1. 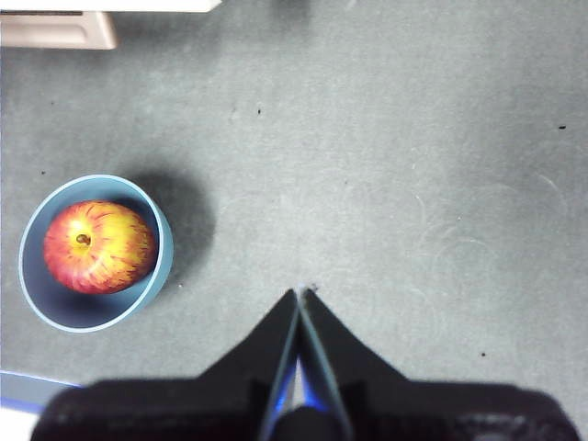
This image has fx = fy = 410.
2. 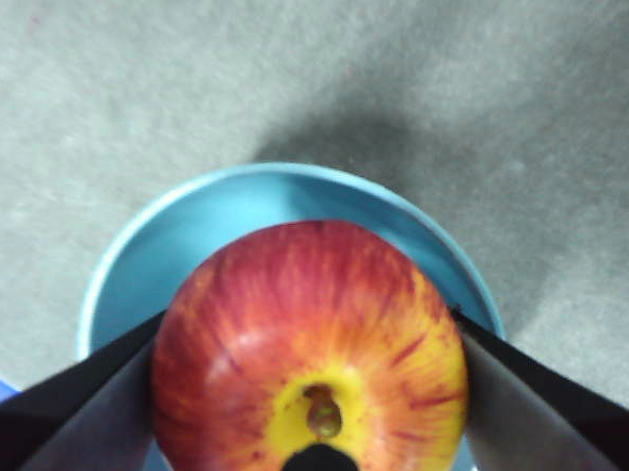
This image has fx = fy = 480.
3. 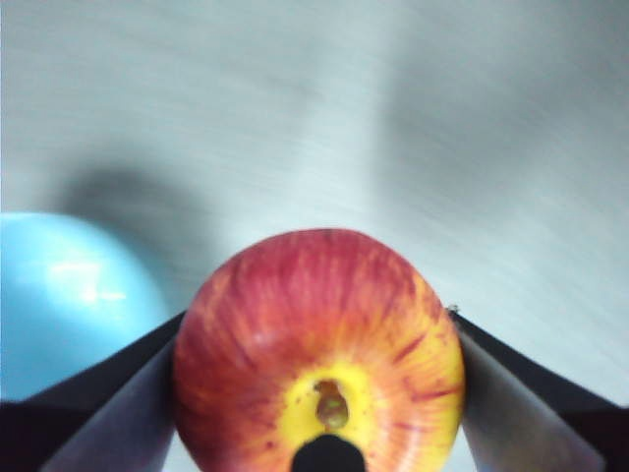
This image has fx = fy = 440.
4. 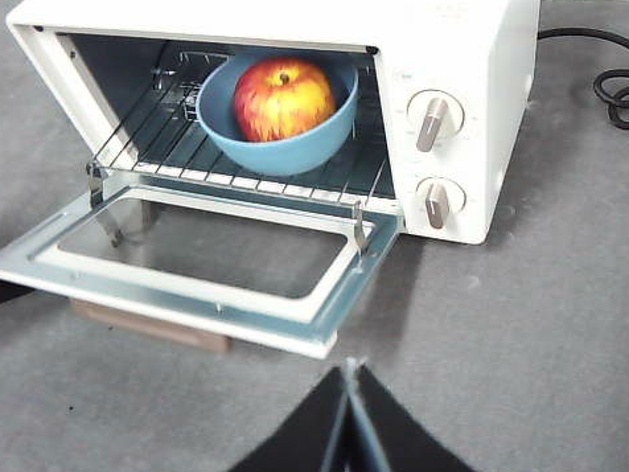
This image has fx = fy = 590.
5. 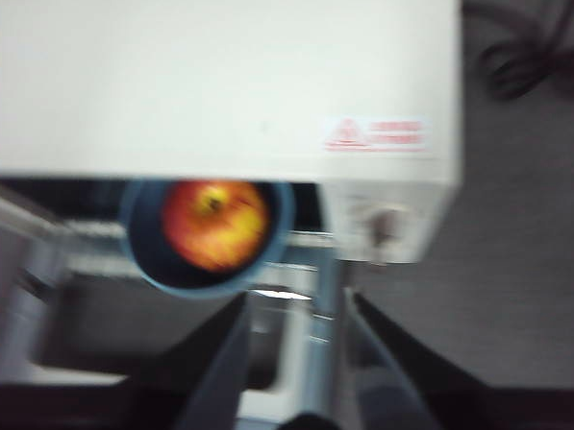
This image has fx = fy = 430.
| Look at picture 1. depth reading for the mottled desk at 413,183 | 34 centimetres |
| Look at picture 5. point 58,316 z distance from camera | 44 centimetres |
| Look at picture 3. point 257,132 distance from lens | 24 centimetres |
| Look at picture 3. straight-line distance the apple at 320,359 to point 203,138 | 19 centimetres |
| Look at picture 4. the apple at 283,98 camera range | 43 centimetres |
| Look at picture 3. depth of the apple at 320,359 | 9 centimetres |
